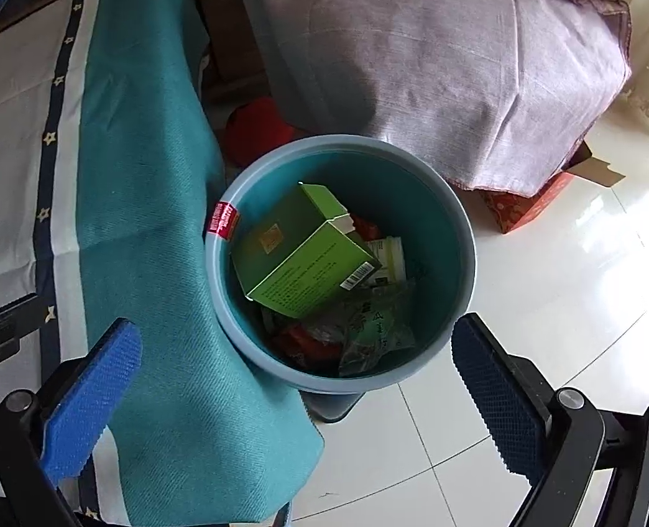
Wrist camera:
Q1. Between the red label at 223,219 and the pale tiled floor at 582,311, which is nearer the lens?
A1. the red label

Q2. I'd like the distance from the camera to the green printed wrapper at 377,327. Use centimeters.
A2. 35.3 centimeters

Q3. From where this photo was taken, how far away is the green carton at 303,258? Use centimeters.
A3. 31.5 centimeters

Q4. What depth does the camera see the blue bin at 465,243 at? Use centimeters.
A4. 31.9 centimeters

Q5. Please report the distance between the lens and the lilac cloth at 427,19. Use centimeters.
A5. 34.8 centimeters

